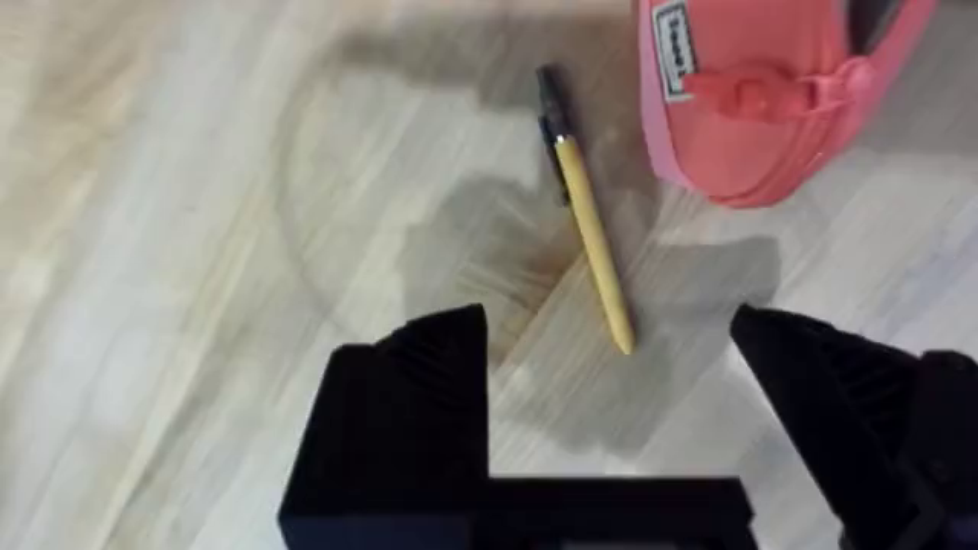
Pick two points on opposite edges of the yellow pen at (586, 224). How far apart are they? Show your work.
True size ≈ 14.3 cm
Opposite edges: (542, 68), (622, 352)
Apparent size = √((622 - 542)² + (352 - 68)²) = 295 px
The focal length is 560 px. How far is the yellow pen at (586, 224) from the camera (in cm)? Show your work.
Distance from the camera = focal length × true size / apparent size = 560 × 14.3 / 295 = 27.1 cm
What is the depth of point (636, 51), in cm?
25.4
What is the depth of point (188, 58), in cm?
26.7
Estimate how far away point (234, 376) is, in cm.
30.7
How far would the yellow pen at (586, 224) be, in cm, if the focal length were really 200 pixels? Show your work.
Distance from the camera = focal length × true size / apparent size = 200 × 14.3 / 295 = 9.7 cm
